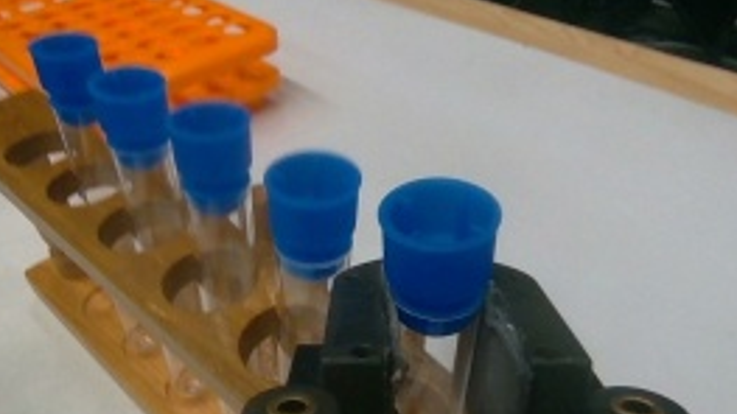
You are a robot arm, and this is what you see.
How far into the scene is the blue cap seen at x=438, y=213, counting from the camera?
7.5 centimeters.
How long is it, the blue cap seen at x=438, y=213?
1.9 centimeters.
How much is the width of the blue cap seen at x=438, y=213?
1.2 centimeters.
